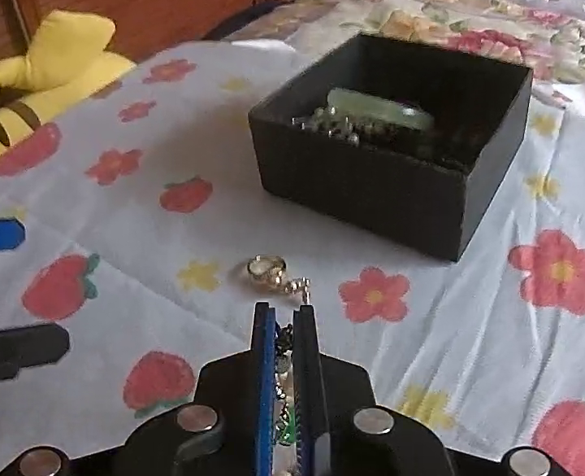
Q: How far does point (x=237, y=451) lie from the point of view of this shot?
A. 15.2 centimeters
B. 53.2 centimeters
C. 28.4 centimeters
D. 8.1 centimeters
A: D
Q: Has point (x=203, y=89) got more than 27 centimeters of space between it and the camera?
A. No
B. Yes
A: B
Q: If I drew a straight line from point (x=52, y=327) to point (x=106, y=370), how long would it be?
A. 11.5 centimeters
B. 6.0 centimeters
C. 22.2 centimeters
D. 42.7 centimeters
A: B
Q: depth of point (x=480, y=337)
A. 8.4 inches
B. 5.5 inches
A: A
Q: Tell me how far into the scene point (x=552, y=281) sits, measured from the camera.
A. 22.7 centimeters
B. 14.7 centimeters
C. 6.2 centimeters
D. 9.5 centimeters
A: A
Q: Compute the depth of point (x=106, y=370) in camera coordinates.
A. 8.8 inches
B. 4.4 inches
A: A
